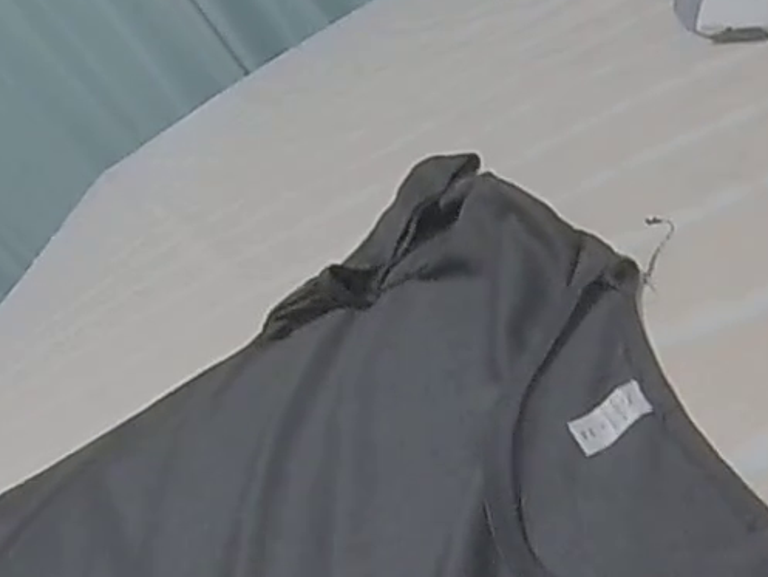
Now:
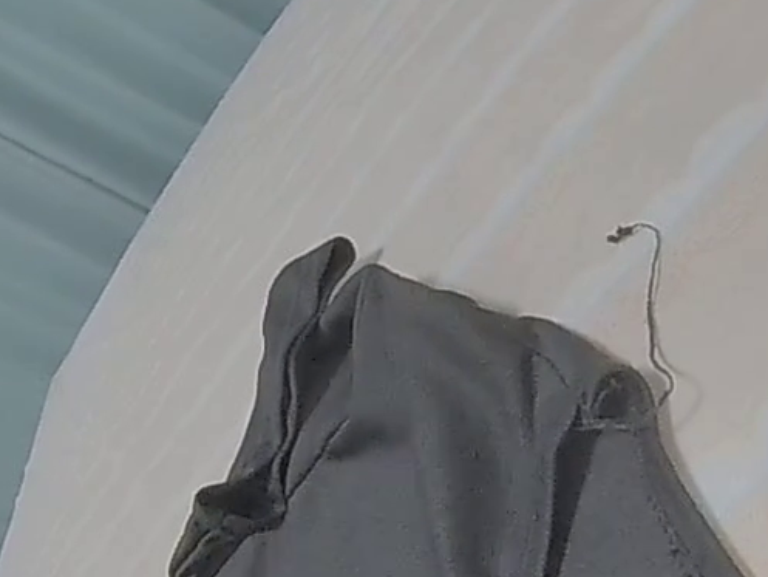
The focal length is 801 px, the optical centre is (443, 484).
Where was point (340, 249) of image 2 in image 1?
[472, 161]
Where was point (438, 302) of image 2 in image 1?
[534, 206]
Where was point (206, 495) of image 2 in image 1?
[332, 272]
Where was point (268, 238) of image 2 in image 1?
[399, 134]
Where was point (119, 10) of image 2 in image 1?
out of view
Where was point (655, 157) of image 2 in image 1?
[688, 191]
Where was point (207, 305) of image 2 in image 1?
[321, 165]
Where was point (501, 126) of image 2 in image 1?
[607, 138]
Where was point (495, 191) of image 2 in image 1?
[589, 173]
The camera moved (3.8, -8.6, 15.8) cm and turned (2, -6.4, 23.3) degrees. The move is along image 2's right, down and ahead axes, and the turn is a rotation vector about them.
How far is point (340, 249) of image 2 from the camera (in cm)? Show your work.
Same point in image 1: (472, 161)
Lens distortion: too large to triangulate
Estimated depth: about 32.8 cm
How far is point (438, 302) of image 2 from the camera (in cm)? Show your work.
Same point in image 1: (534, 206)
Lens distortion: too large to triangulate
Estimated depth: about 24.4 cm
